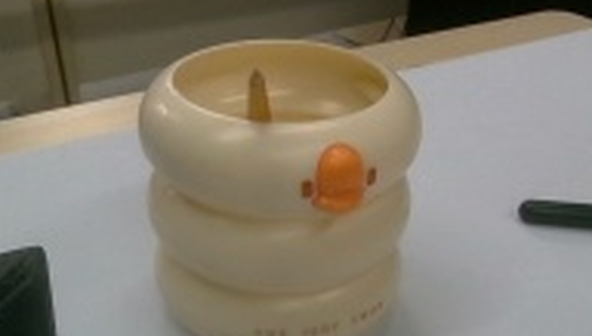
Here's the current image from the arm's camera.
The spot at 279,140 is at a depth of twenty-one centimetres.
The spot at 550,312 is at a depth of twenty-eight centimetres.
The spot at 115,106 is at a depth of fifty-one centimetres.
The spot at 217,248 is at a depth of twenty-three centimetres.
